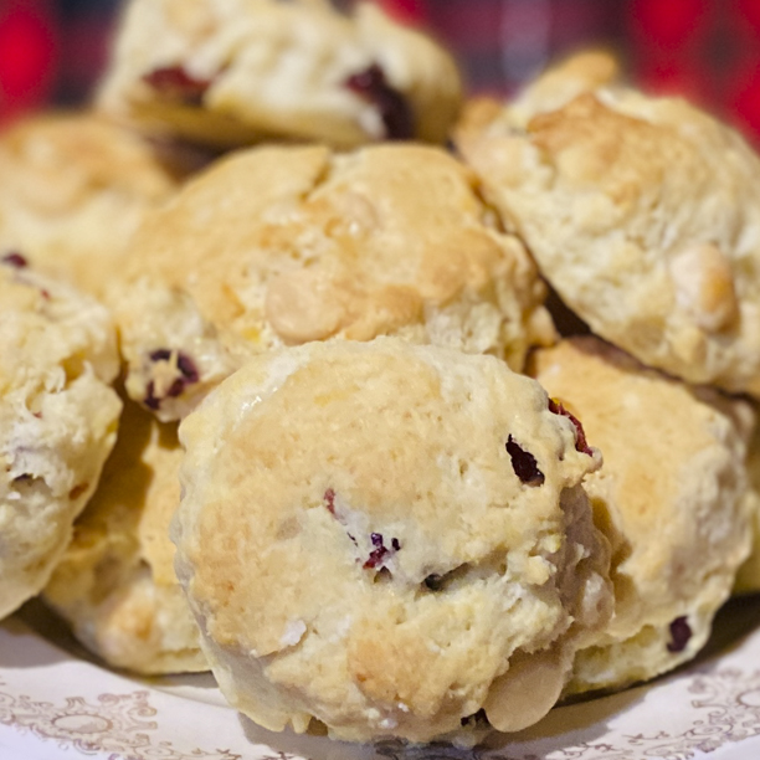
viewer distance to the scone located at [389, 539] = 0.18 metres
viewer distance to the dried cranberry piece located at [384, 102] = 0.27 metres
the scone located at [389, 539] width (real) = 0.06 metres
